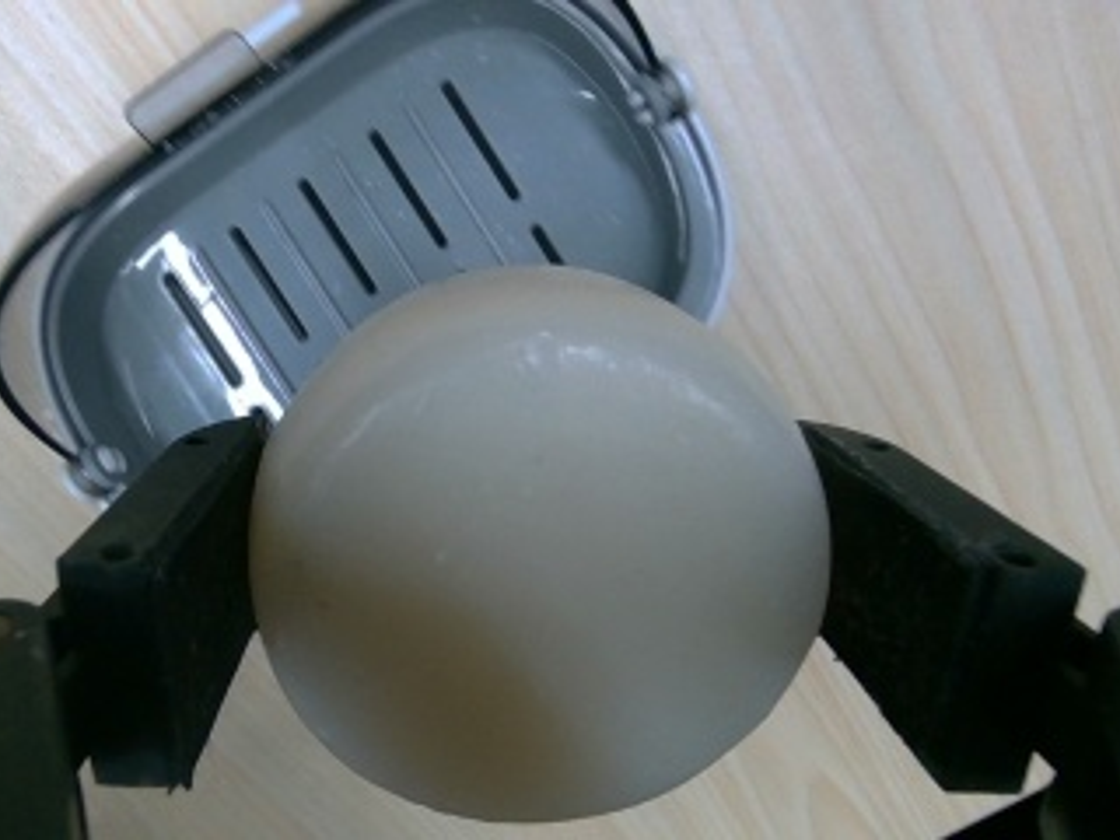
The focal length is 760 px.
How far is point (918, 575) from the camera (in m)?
0.07
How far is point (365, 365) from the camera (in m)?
0.08
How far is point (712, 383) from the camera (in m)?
0.07
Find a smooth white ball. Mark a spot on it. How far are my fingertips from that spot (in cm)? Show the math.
Where the fingertips would meet: at (520, 463), depth ≈ 11.2 cm
Smooth white ball: at (540, 516), depth ≈ 7.6 cm
Forward = object depth − fingertip depth = 7.6 − 11.2 = -3.6 cm
Right of the fingertips ≈ -0.1 cm
Down from the fingertips ≈ 0.3 cm
Total distance = √(forward² + right² + down²) = √((-3.6)² + (-0.1)² + 0.3²) = 3.6 cm
